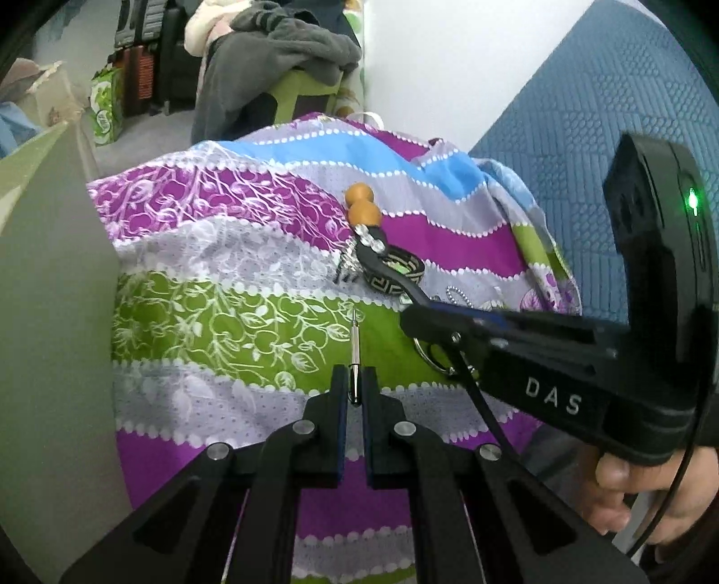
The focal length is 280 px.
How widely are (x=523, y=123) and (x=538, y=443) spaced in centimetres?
38.2

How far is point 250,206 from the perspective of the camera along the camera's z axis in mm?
191

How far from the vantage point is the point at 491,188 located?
0.302 m

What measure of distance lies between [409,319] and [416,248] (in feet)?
0.390

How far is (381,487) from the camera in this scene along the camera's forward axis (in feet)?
0.214

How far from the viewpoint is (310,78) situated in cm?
47.5

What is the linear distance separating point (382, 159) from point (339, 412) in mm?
286

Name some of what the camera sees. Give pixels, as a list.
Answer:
- ring (428, 354)
- screwdriver (354, 354)

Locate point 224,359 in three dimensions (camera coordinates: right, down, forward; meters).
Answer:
(-0.073, 0.036, 0.135)

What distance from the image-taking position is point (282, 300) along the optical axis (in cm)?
17.3

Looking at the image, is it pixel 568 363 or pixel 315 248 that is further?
pixel 315 248

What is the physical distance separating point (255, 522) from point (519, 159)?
42.2cm

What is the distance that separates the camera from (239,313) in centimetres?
15.5

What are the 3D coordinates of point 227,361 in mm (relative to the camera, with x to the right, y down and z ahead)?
(-72, 37, 136)

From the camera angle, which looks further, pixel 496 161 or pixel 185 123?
pixel 185 123

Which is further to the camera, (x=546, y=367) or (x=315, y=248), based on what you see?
(x=315, y=248)

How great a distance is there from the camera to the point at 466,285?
0.860 ft

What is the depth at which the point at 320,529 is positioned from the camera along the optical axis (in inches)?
3.97
